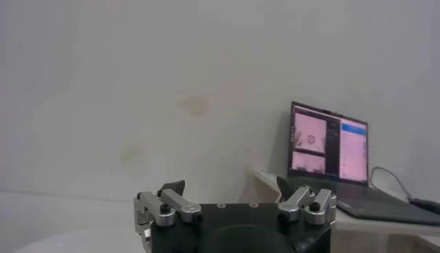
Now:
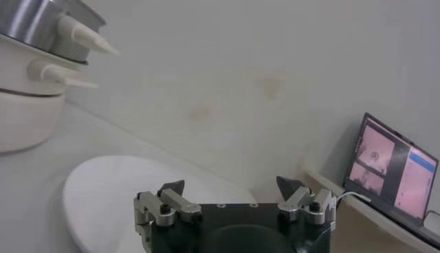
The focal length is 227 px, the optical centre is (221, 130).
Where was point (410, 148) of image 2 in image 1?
[341, 120]
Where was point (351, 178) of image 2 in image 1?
[294, 167]
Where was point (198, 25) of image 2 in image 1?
[99, 65]
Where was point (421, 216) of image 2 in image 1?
[365, 178]
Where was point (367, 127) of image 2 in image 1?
[296, 114]
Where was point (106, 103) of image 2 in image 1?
[24, 174]
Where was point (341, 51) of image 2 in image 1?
[252, 50]
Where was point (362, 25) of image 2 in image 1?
[264, 20]
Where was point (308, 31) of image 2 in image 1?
[214, 40]
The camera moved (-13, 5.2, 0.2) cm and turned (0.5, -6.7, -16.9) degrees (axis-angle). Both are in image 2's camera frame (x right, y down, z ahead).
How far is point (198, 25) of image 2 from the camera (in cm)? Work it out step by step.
Same point in image 1: (99, 65)
Lens distortion: small
Corrected for the turn = (99, 65) rotated by (-0.5, 6.7, 16.9) degrees = (153, 43)
Shift in x = 153 - 198 = -45 px
Pixels from centre = 153 - 221 = -68 px
Depth = (focal length * move right - pixels from centre * move ahead) / shift = (227 * (-13) - (-68) * 0.2) / (-45) = (-2951 - (-13.6)) / (-45) = -2937.4 / (-45) = 65.3 cm
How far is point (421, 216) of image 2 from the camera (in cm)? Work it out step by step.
Same point in image 1: (365, 178)
Lens distortion: small
Corrected for the turn = (365, 178) rotated by (-0.5, 6.7, 16.9) degrees = (382, 231)
Shift in x = 382 - 421 = -39 px
Pixels from centre = 382 - 221 = 161 px
Depth = (focal length * move right - pixels from centre * move ahead) / shift = (227 * (-13) - 161 * 0.2) / (-39) = (-2951 - 32.2) / (-39) = -2983.2 / (-39) = 76.5 cm
